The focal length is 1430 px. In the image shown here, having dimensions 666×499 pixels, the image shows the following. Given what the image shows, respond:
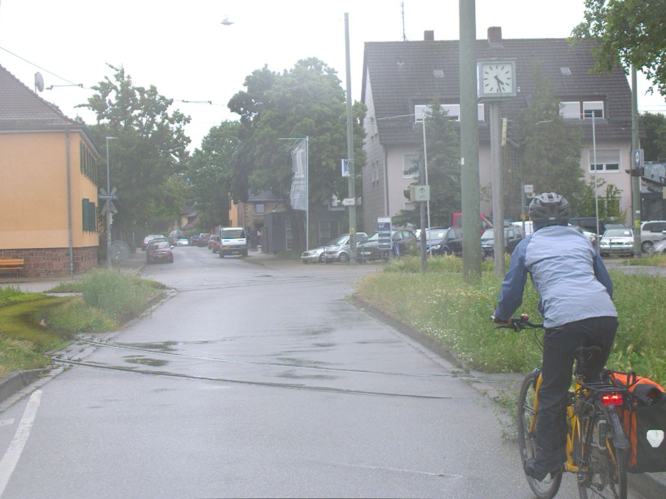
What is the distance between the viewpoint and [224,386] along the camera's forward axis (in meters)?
14.1

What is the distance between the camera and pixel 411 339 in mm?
19676

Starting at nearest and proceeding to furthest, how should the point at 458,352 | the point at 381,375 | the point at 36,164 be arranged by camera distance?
the point at 381,375
the point at 458,352
the point at 36,164

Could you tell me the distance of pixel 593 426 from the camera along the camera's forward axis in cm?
693

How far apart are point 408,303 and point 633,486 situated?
1688 cm

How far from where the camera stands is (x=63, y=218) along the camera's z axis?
6461cm

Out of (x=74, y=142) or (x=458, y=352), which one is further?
(x=74, y=142)

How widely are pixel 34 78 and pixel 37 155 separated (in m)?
4.23

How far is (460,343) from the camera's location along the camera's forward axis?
16.6 metres

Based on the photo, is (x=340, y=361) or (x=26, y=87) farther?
(x=26, y=87)

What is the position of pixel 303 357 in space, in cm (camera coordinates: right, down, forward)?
(-36, 129, 1716)

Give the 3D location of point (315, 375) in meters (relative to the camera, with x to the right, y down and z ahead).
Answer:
(-0.18, 1.30, 14.88)

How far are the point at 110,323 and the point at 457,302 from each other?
5.92 meters

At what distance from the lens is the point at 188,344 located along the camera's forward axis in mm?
19679

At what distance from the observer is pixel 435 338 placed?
60.3ft

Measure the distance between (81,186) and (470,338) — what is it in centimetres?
4987

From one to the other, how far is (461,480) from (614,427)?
7.07 feet

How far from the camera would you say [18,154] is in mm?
64324

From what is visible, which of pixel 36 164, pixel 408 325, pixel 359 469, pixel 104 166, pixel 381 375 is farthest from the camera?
pixel 104 166

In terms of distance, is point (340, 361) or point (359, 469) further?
point (340, 361)

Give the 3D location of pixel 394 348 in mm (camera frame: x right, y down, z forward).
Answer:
(785, 1252, 18135)

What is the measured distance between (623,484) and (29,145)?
60.0 metres

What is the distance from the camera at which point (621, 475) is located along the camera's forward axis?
662 centimetres
